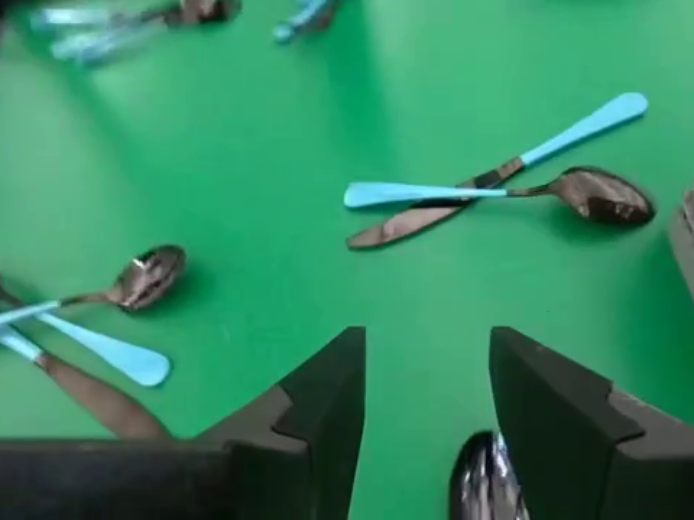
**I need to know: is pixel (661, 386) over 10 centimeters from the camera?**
Yes.

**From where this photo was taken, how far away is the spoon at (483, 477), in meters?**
I'd say 0.213 meters.

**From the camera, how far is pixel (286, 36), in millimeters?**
Its depth is about 435 millimeters.

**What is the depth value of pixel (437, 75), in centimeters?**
I'd say 37.2 centimeters.

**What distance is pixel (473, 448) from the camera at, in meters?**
0.223 meters.

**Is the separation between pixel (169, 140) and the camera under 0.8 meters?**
Yes.

